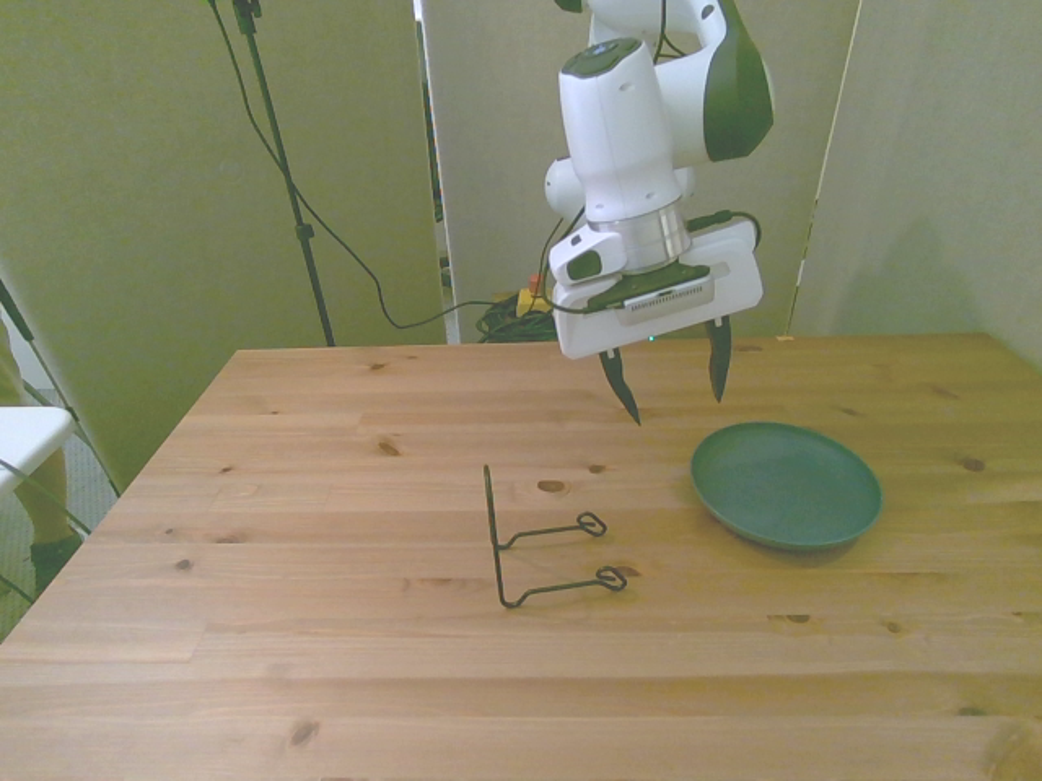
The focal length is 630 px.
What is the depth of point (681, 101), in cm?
55.6
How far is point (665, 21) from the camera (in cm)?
68.4
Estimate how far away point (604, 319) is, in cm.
60.5
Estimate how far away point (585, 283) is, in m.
0.58
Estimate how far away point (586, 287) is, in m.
0.58
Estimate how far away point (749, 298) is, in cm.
59.9
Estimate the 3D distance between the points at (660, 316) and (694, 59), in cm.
22.8
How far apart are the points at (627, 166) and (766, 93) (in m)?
0.15
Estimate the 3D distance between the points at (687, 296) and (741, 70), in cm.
19.4
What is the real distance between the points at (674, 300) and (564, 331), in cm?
10.8
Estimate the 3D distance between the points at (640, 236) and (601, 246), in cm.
3.5
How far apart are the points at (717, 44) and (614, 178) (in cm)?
17.1
